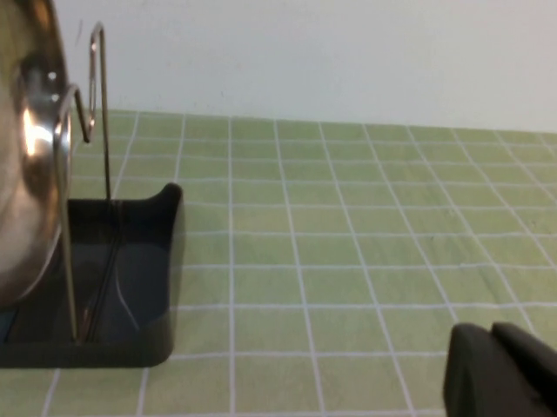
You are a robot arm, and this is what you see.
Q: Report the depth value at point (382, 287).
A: 458 millimeters
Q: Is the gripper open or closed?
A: It isn't possible to tell from this photo whether the gripper is open or closed.
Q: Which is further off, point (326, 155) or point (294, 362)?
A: Point (326, 155)
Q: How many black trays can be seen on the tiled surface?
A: One
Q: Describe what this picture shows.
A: A pale green tiled surface meets a plain light wall, with a black tray and a shiny, curved metal object beside bent wires on the left, and a blurry dark shape in the lower right corner.
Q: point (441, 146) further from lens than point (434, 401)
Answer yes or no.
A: Yes
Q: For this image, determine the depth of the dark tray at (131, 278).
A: 434 millimeters
